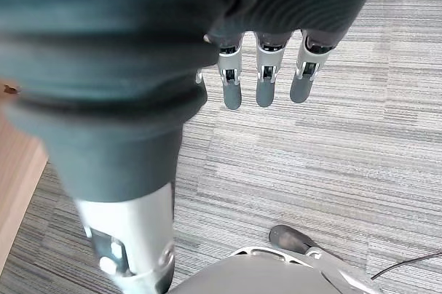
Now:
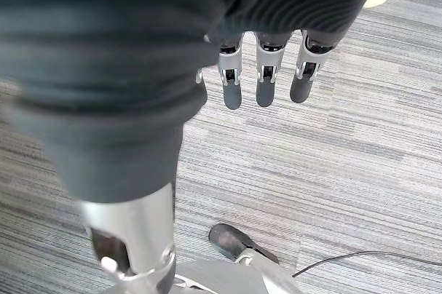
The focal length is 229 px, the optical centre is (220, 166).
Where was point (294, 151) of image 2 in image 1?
[351, 147]
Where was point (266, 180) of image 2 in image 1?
[323, 179]
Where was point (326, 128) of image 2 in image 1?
[384, 120]
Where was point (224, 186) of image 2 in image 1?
[280, 188]
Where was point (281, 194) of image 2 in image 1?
[340, 193]
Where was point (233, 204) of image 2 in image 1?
[290, 205]
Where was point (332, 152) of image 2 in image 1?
[395, 145]
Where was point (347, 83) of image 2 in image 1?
[403, 71]
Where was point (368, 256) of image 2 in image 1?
out of view
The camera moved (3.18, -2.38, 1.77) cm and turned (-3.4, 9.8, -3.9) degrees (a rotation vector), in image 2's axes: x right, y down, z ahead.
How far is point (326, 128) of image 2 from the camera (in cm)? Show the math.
In image 1: (384, 120)
Lens distortion: small
Without the rotation = (384, 120) rotated by (3.4, -9.8, 3.9) degrees = (335, 120)
Parallax in x = 335 − 326 = 9 px, too small to triangulate
Depth ≈ 58.7 cm
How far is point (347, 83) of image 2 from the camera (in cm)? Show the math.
In image 1: (403, 71)
Lens distortion: small
Without the rotation = (403, 71) rotated by (3.4, -9.8, 3.9) degrees = (355, 77)
Parallax in x = 355 − 347 = 8 px, too small to triangulate
Depth ≈ 60.7 cm
